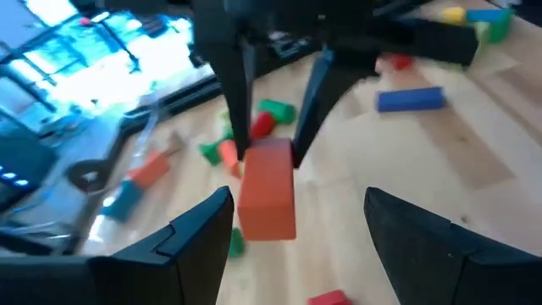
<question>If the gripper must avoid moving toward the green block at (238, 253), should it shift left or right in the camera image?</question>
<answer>right</answer>
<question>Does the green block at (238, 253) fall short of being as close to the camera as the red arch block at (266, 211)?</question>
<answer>yes</answer>
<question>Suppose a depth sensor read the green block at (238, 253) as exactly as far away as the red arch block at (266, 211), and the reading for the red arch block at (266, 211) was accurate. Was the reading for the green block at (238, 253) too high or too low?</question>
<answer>too low</answer>
